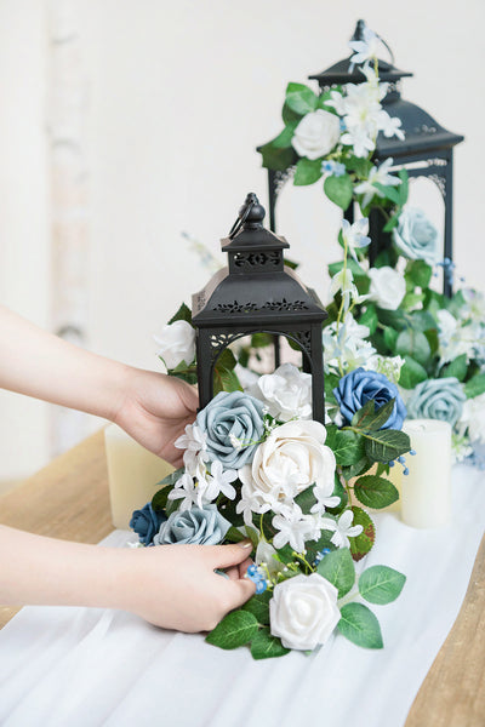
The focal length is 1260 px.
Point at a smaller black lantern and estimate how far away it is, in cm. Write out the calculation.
Location: (257, 303)
Endpoints: (247, 196), (315, 419)
Apparent span = √((315 − 247)² + (419 − 196)²) = 233 px
Actual span ≈ 18.3 cm
Depth = focal length × actual span ÷ apparent span = 1260 × 18.3 ÷ 233 = 99.0 cm
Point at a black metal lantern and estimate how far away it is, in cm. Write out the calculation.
Location: (405, 154)
Endpoints: (357, 23), (449, 295)
Apparent span = √((449 − 357)² + (295 − 23)²) = 287 px
Actual span ≈ 28.3 cm
Depth = focal length × actual span ÷ apparent span = 1260 × 28.3 ÷ 287 = 124.2 cm
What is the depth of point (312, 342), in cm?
98.9
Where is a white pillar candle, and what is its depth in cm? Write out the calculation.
Location: (427, 474)
Endpoints: (426, 526), (429, 419)
Apparent span = √((429 − 426)² + (526 − 419)²) = 107 px
Actual span ≈ 9.4 cm
Depth = focal length × actual span ÷ apparent span = 1260 × 9.4 ÷ 107 = 110.7 cm
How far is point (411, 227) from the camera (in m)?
1.25
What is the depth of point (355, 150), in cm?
116.6
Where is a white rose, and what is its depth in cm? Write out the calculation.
Location: (290, 463)
Endpoints: (247, 492), (325, 438)
Apparent span = √((325 − 247)² + (492 − 438)²) = 95 px
Actual span ≈ 7.3 cm
Depth = focal length × actual span ÷ apparent span = 1260 × 7.3 ÷ 95 = 96.8 cm
